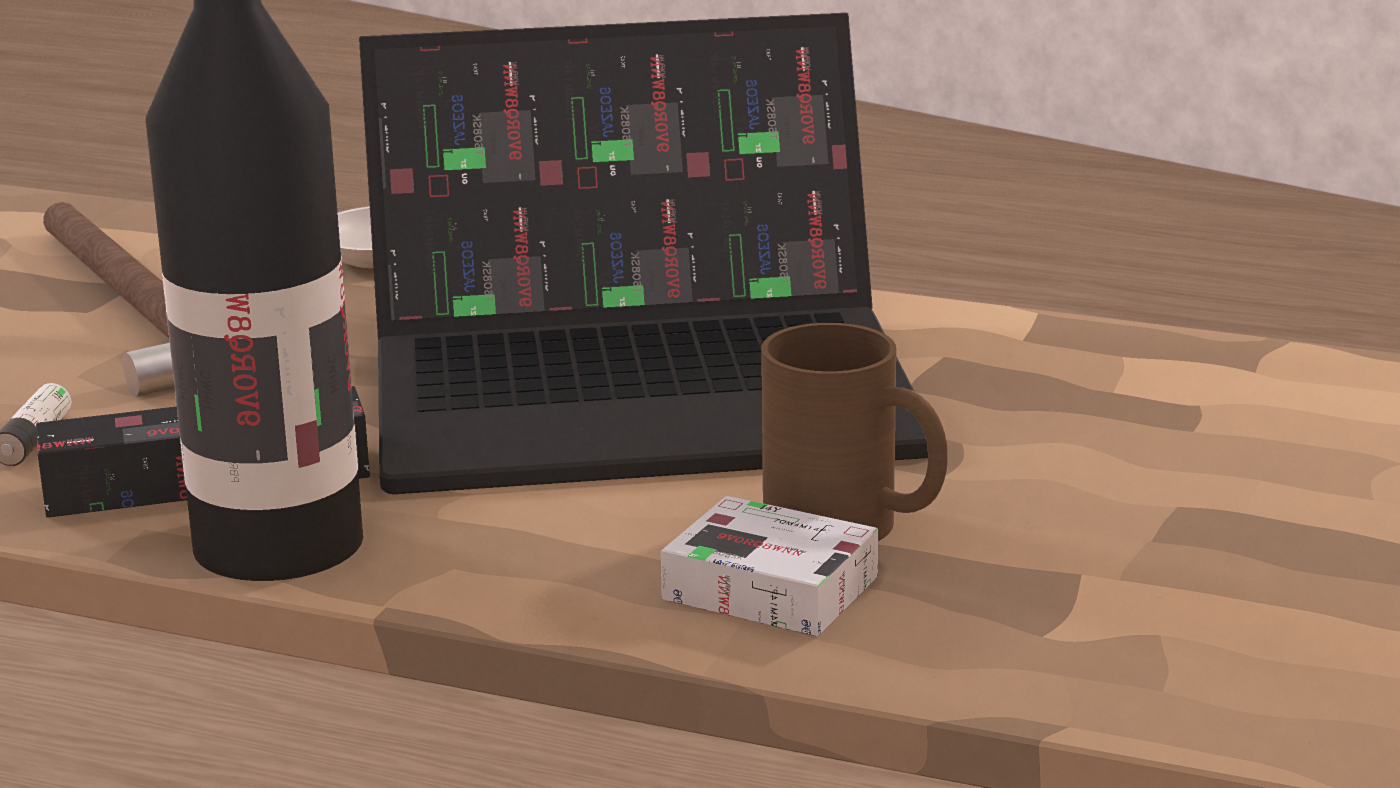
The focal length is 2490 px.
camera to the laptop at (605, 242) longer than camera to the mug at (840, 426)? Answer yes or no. Yes.
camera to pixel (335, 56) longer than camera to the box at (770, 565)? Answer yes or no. Yes.
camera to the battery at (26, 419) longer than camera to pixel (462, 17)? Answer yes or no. No.
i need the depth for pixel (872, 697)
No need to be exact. Roughly 1.1 meters.
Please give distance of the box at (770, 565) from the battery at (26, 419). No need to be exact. I get 0.5 meters.
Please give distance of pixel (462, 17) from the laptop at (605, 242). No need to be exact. I'd say 3.8 meters.
